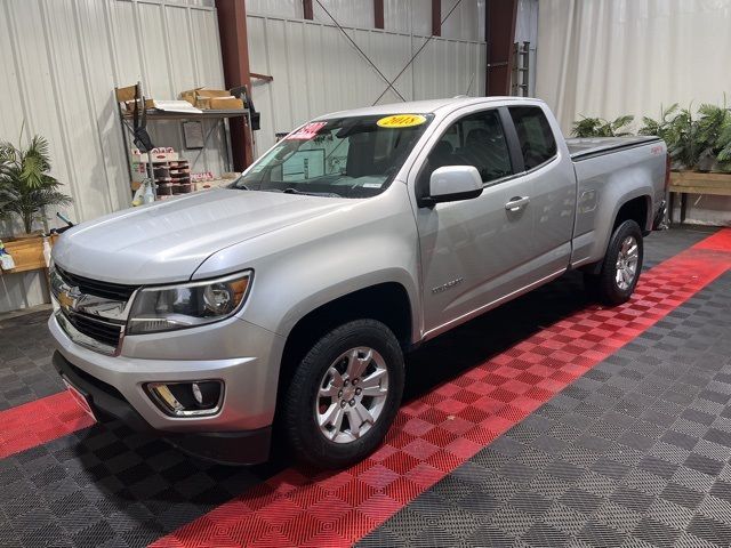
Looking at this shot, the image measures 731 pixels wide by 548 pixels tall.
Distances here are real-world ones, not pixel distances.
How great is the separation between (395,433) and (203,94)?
16.3 feet

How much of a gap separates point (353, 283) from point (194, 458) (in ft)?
3.13

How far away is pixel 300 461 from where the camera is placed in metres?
2.44

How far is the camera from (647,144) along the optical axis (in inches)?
183

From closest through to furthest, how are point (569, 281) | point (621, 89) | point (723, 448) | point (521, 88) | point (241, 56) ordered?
point (723, 448) < point (569, 281) < point (241, 56) < point (621, 89) < point (521, 88)

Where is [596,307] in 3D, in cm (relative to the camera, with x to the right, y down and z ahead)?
(196, 29, 470)

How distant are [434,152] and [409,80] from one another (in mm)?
7259

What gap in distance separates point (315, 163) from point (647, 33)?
25.5ft

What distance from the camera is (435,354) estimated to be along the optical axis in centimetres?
392

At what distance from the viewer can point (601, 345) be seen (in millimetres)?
3930

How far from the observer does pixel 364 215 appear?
8.25 ft

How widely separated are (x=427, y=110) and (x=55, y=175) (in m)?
4.56

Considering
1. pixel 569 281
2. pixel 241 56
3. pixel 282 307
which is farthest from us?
pixel 241 56

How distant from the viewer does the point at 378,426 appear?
2658 mm

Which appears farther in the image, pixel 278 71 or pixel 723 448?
pixel 278 71

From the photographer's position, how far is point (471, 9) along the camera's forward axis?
10781 mm

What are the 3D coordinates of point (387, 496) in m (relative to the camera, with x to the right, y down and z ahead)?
(0.10, 0.97, 2.42)

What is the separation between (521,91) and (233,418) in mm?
11101

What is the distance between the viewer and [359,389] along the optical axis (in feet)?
8.39

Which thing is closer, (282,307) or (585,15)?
(282,307)

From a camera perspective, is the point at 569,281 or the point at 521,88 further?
the point at 521,88

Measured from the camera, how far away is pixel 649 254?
6.61 metres

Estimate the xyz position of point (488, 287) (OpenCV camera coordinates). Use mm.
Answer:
(721, 77, 3256)
